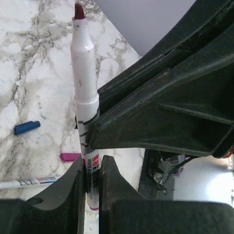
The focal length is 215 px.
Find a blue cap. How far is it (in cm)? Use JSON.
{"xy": [26, 127], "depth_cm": 31.1}
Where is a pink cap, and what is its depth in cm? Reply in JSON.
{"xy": [69, 156], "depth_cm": 35.1}
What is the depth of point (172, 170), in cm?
55.2
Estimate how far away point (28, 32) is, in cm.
38.0
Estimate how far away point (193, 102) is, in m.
0.110
